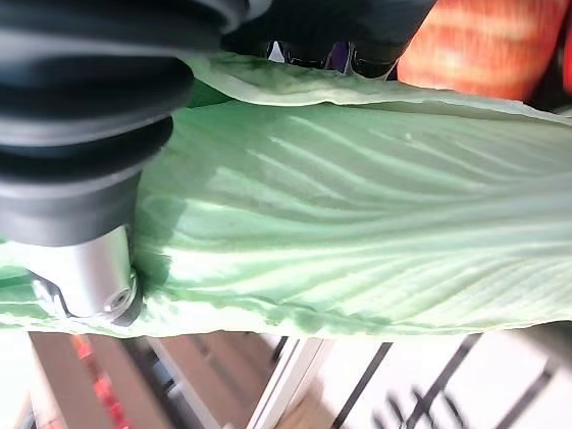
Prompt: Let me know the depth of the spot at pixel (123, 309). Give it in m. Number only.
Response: 0.092

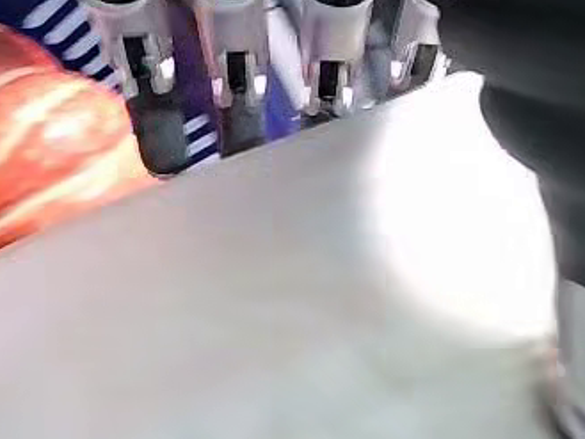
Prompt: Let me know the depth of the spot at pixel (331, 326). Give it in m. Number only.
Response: 0.110

